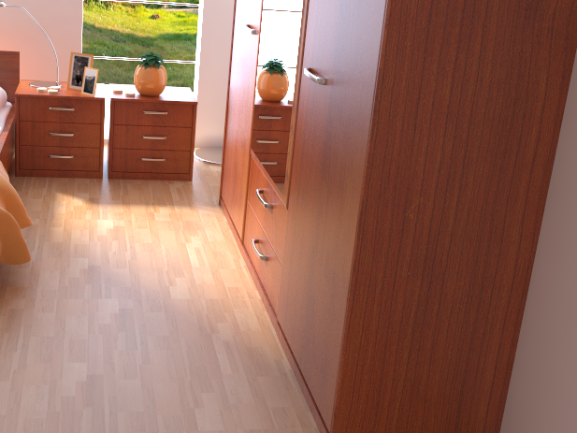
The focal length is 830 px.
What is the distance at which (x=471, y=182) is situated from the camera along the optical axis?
200cm

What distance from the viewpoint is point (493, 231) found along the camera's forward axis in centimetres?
206

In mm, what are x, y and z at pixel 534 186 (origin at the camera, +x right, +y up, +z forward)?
(592, 73, 2042)

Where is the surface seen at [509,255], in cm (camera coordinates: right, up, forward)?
(54, -10, 209)

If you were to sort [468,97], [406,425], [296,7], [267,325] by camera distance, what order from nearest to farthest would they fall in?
[468,97], [406,425], [296,7], [267,325]

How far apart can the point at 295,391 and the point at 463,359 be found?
55 centimetres

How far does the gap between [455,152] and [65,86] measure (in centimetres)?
281

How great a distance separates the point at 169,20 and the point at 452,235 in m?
5.00

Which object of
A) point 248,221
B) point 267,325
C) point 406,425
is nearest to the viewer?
point 406,425

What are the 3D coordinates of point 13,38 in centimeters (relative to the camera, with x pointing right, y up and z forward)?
(-154, 100, 454)

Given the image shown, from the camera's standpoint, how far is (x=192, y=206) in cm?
395

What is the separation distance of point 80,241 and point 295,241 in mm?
1195

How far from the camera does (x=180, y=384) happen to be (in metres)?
2.44

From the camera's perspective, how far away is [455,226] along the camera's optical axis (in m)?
2.03

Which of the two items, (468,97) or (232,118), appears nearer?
(468,97)

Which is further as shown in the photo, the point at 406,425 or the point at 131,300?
the point at 131,300

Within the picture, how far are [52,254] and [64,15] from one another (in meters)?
1.87

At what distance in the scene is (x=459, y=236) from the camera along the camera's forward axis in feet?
6.71

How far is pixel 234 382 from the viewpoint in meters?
2.49

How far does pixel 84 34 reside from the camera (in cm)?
658

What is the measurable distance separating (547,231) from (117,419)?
1.22 m

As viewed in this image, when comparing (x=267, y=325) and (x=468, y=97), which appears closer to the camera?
(x=468, y=97)

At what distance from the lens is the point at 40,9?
4.53m
